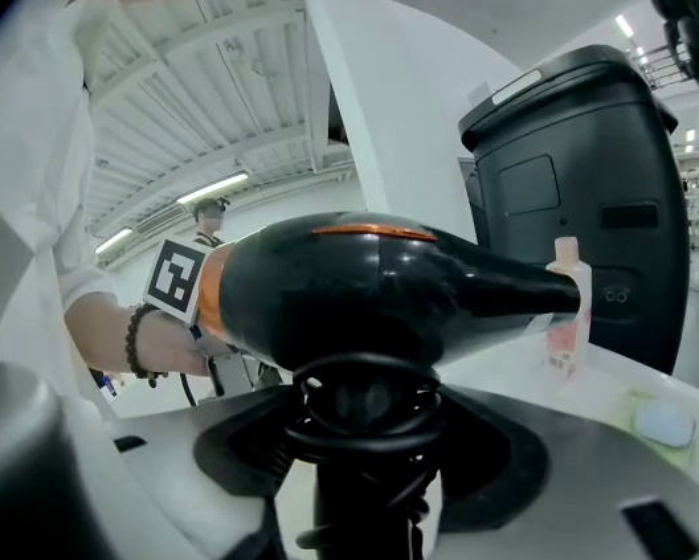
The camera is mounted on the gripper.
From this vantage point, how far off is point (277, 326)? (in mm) 85 millimeters
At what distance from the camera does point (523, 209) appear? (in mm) 386 millimeters
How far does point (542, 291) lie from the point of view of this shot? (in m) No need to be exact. 0.07 meters
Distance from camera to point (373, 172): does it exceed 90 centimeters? nope
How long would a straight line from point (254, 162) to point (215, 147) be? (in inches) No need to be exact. 27 inches
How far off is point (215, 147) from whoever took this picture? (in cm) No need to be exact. 232 centimeters
